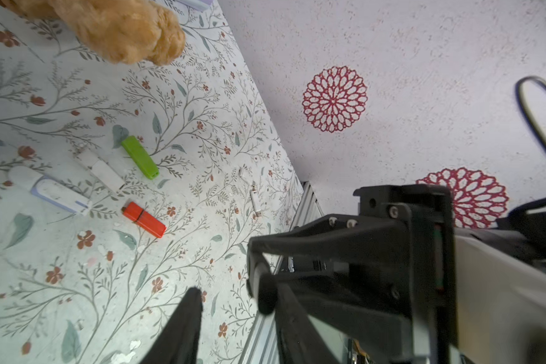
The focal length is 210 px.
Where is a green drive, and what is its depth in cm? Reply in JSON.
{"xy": [140, 157], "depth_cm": 28.6}
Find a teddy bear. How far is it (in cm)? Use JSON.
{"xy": [113, 26], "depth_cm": 18.9}
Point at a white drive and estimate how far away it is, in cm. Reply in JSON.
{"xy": [100, 171], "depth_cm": 24.5}
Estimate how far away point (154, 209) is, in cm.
29.1
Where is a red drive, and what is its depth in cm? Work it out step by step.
Position in the image: (143, 219)
Endpoints: (125, 206), (164, 232)
Size in the image = √((164 − 125)² + (232 − 206)²) = 47 px
Actual size ≈ 5.8 cm
Distance from the camera = focal length × actual size / size in the image = 210 × 5.8 / 47 = 25.9 cm
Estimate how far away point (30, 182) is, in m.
0.197
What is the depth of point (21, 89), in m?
0.213
